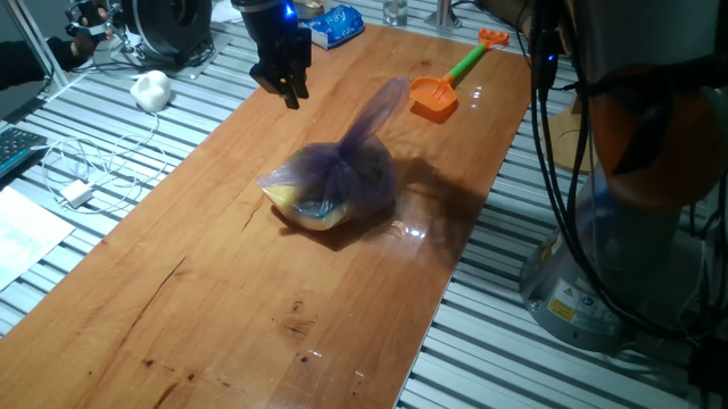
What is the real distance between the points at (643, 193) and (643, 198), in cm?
0.5
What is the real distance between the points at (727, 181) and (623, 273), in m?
0.197
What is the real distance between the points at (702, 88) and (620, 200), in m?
0.126
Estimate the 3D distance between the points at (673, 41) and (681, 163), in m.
0.109
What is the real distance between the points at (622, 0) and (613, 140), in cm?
12.6
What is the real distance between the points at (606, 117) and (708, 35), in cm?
10.3
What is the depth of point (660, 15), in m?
0.451
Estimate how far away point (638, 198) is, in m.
0.511
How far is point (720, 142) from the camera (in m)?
0.476
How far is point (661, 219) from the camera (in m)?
0.516
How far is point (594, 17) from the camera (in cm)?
48.6
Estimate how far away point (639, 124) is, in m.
0.484
